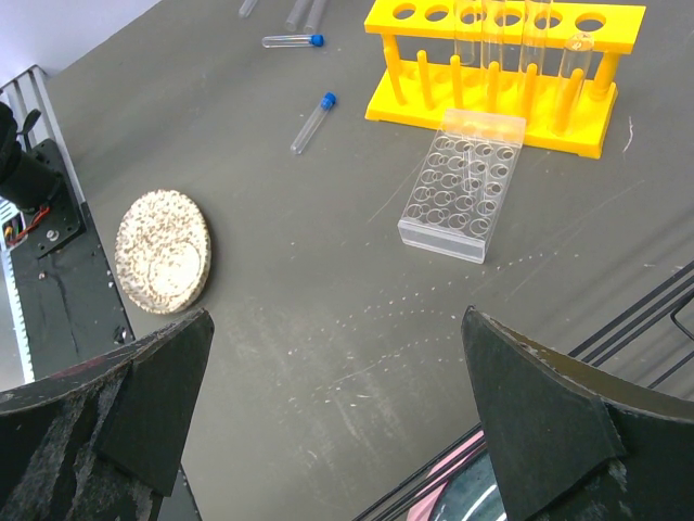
What horizontal direction, left or right, takes the round speckled plate at (163, 241) to the yellow test-tube rack at (415, 91) in this picture?
right
is the round speckled plate at (163, 241) down or up from the yellow test-tube rack at (415, 91) in the frame
down
